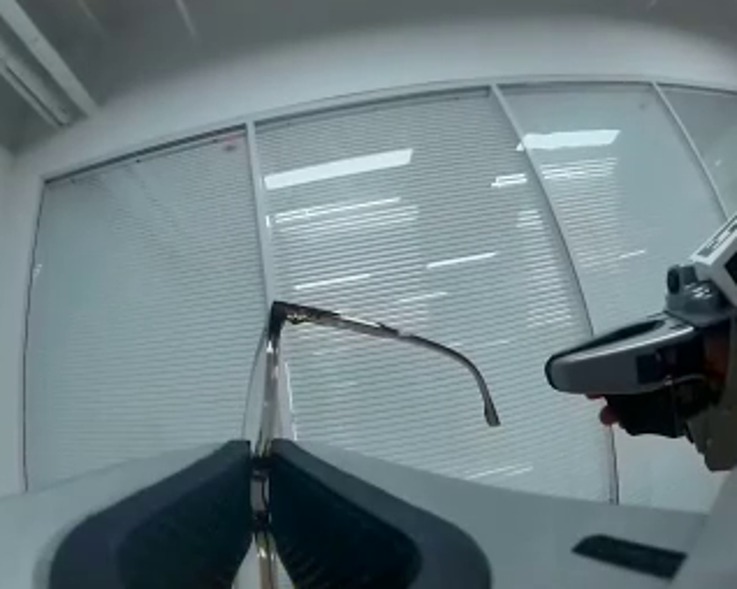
The spot at [552, 281] lies at roughly 1.27 meters from the camera.
Along the camera's viewing axis, the spot at [318, 1] is 1.53 meters out.
The spot at [358, 1] sits 1.55 meters from the camera.
The camera's distance to the spot at [89, 24] comes out to 1.20 meters.
The camera sees the spot at [411, 188] at a depth of 1.30 meters.
The estimated depth of the spot at [267, 73] from the camera is 1.38 meters.
